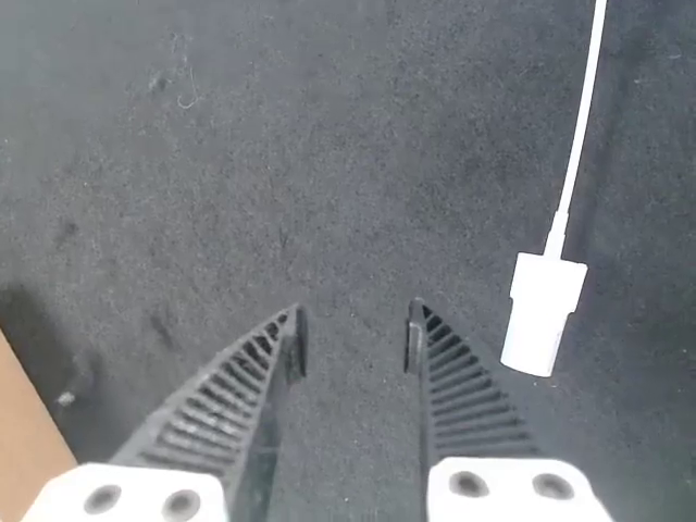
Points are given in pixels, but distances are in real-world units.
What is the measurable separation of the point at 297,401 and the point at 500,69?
7.04 inches

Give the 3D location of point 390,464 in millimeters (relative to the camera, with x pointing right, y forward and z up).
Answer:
(15, 217, -90)

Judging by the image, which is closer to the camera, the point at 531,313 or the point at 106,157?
the point at 531,313

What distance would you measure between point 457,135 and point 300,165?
0.079 m

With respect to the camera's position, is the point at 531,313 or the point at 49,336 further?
the point at 49,336

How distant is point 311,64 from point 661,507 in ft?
0.809

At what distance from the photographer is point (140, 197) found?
0.905 feet

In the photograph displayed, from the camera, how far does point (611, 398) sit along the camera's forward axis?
0.194 metres

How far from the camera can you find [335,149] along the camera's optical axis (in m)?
0.242

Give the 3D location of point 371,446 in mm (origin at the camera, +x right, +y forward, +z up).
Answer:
(7, 221, -83)

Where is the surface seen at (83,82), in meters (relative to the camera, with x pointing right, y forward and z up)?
(-0.166, 0.300, 0.109)

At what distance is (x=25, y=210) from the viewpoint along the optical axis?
0.301 metres

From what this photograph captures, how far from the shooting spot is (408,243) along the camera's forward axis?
22.5 centimetres

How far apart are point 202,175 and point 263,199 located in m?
0.040

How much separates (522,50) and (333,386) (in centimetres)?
17.4

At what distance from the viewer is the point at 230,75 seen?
0.876 feet

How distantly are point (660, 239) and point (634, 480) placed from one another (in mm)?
94

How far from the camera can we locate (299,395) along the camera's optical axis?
0.765 ft

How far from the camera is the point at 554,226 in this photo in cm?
20.5

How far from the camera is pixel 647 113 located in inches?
7.86
